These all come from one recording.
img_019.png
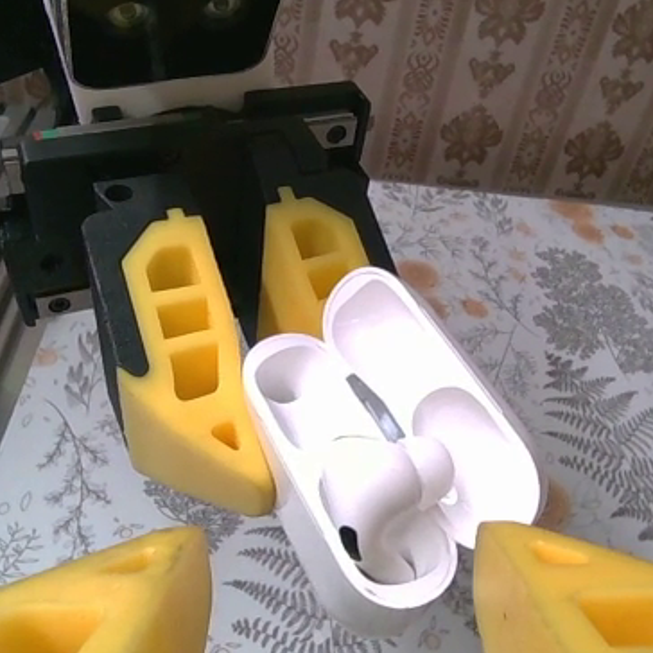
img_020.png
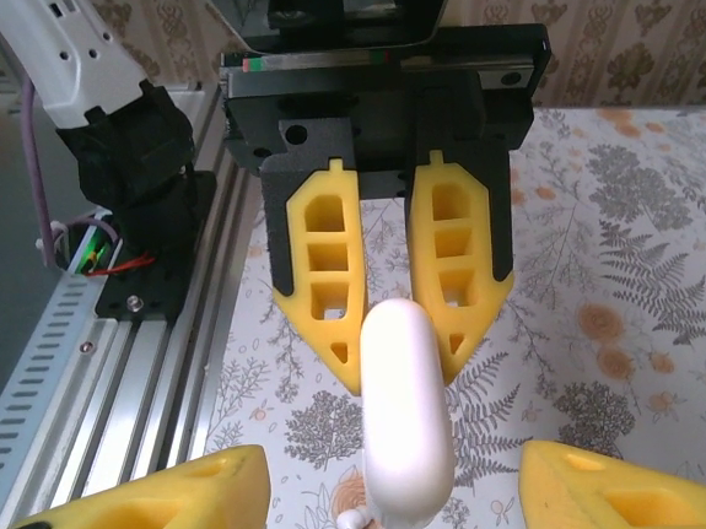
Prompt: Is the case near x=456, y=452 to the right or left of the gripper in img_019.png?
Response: right

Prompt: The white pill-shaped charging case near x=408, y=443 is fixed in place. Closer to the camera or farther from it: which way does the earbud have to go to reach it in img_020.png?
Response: closer

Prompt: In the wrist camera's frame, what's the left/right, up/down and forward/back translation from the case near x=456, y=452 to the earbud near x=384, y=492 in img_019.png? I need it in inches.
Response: left 0.5 inches, down 0.1 inches, back 0.5 inches

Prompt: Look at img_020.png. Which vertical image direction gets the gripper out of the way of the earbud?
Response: up

